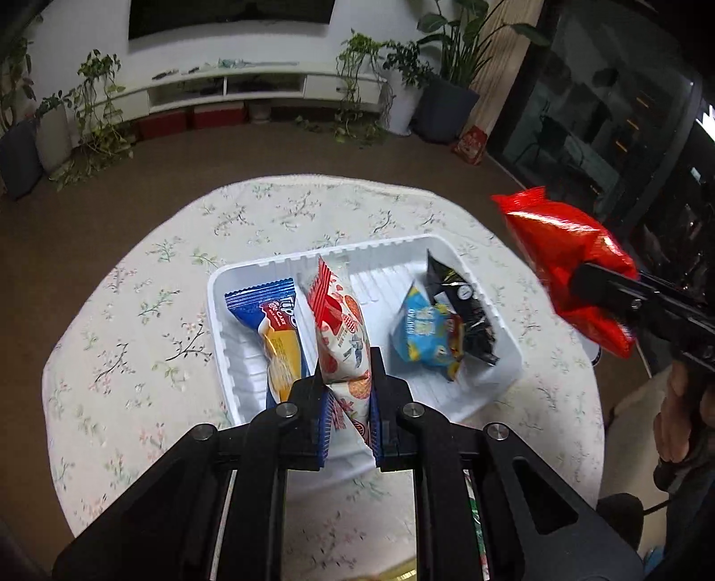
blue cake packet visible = True
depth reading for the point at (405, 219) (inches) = 17
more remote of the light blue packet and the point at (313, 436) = light blue packet
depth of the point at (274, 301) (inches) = 10
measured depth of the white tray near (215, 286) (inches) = 10
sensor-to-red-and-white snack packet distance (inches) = 4
